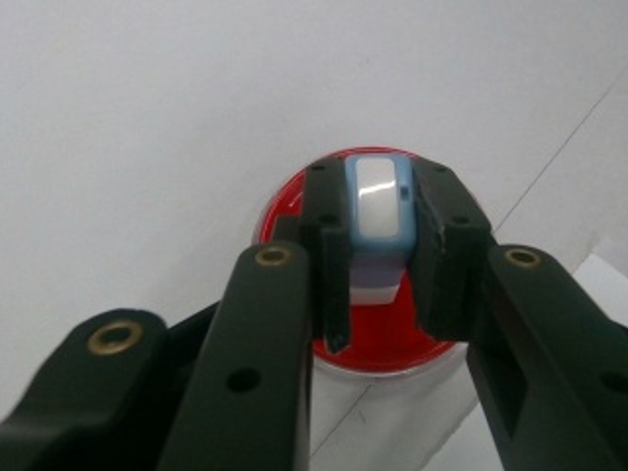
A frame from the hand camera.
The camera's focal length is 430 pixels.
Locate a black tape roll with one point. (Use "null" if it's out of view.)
null
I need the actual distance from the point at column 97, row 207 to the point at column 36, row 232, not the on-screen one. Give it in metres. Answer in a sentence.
The point at column 36, row 232 lies at a distance from the point at column 97, row 207 of about 0.023 metres.
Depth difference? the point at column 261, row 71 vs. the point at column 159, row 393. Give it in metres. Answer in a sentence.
The extra depth of the point at column 261, row 71 over the point at column 159, row 393 is 0.120 metres.
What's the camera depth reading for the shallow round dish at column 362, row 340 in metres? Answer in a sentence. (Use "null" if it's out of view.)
The depth at the shallow round dish at column 362, row 340 is 0.126 metres.
